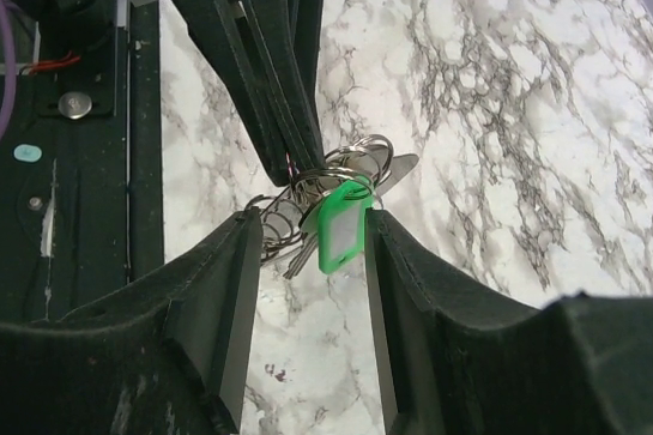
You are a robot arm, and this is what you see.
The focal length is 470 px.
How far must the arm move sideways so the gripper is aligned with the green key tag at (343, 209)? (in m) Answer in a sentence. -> The sideways correction needed to align the end effector with the green key tag at (343, 209) is 0.010 metres to the right.
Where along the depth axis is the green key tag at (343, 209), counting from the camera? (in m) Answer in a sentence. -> Looking through the camera, the green key tag at (343, 209) is about 0.154 metres away.
